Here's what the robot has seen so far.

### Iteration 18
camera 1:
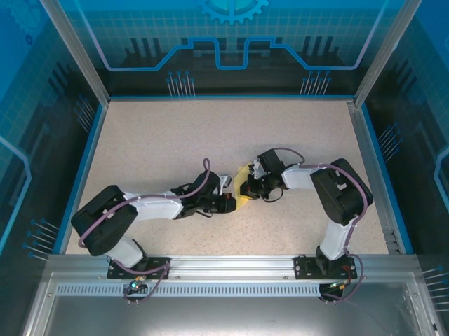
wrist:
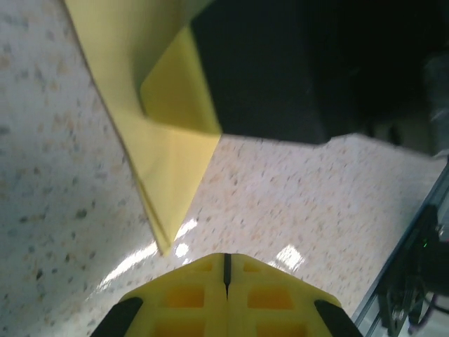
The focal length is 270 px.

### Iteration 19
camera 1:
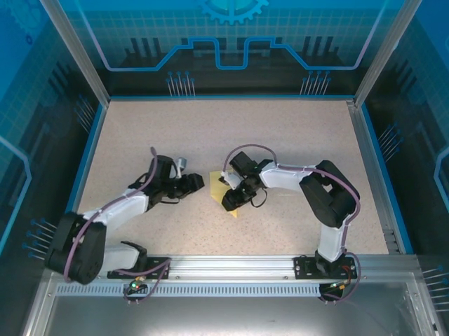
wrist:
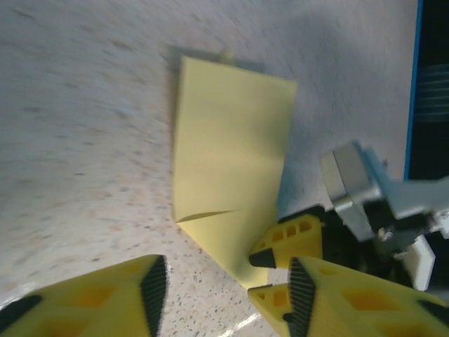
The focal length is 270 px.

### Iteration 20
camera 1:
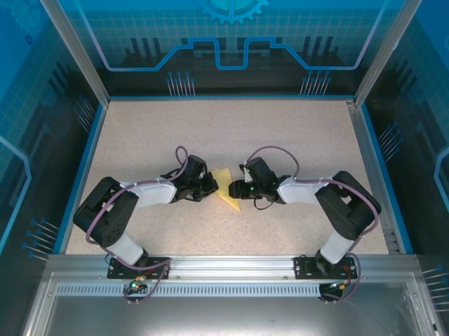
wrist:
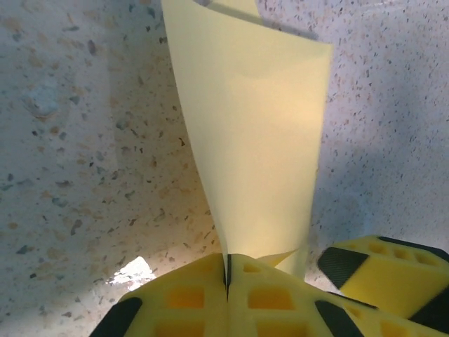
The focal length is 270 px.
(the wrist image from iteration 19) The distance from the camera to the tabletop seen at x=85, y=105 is 12.7 centimetres.
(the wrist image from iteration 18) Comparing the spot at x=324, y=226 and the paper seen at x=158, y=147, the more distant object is the spot at x=324, y=226.
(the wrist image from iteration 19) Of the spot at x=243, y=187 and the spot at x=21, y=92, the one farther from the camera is the spot at x=243, y=187.
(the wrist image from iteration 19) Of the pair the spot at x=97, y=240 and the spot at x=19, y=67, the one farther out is the spot at x=97, y=240.
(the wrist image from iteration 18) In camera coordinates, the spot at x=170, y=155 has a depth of 12.3 centimetres.
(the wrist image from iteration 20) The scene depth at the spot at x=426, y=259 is 14.7 centimetres.
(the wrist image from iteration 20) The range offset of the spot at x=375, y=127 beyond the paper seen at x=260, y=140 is 6.3 centimetres.
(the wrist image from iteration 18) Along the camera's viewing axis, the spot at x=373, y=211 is 27.0 centimetres out.
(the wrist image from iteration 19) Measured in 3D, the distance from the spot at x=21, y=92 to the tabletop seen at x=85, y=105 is 2.5 centimetres.
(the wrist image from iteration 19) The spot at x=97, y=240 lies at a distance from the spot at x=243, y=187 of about 11.1 centimetres.
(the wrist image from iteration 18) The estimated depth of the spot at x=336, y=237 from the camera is 22.1 centimetres.
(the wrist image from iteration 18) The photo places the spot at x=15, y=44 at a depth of 8.6 centimetres.
